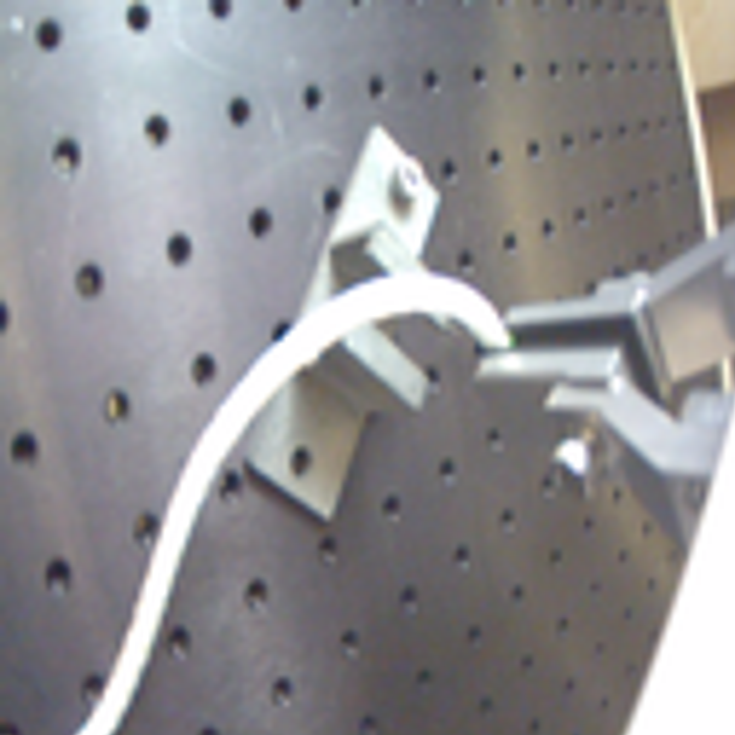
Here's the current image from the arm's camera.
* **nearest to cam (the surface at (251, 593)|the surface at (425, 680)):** The surface at (251, 593).
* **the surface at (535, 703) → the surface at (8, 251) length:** 0.221m.
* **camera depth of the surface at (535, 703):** 0.228m.
